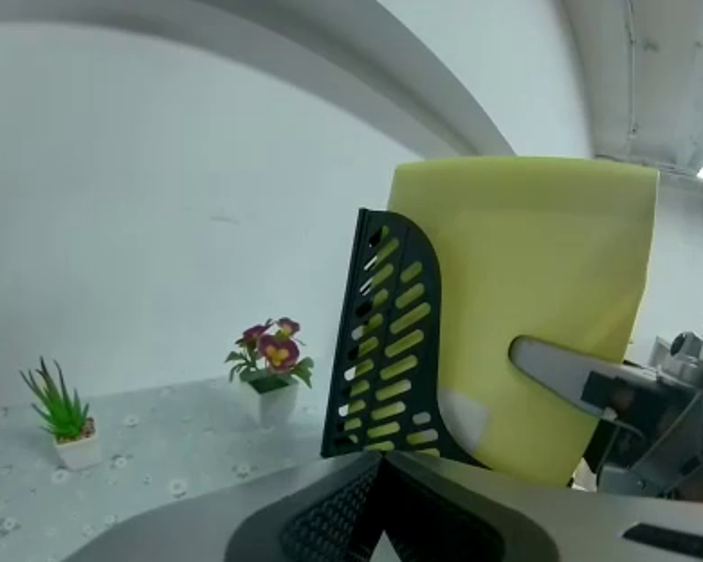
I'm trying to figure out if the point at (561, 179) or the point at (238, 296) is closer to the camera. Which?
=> The point at (561, 179).
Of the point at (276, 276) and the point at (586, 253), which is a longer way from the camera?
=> The point at (276, 276).
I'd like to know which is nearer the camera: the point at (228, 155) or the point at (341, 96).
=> The point at (228, 155).
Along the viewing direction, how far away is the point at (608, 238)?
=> 13.4 centimeters.
